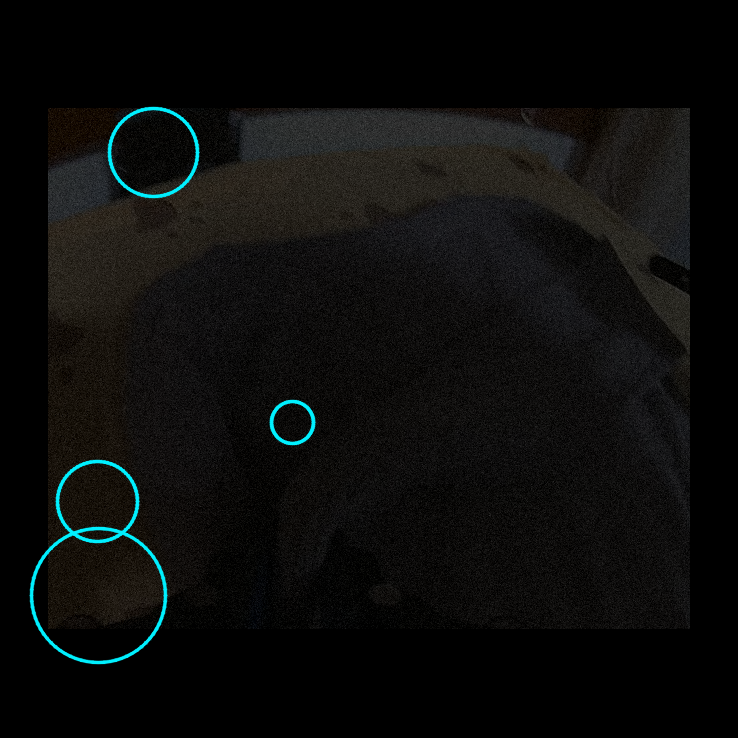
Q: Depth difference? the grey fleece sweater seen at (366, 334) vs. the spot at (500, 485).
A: 3.8 cm
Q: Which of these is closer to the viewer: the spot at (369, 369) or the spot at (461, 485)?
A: The spot at (461, 485)
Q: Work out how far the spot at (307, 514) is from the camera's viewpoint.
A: 9.6 cm
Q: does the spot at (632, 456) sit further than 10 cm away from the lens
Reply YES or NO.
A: YES
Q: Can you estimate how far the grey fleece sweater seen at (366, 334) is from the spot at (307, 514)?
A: 13.2 cm
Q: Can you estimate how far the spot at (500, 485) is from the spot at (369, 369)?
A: 8.4 cm
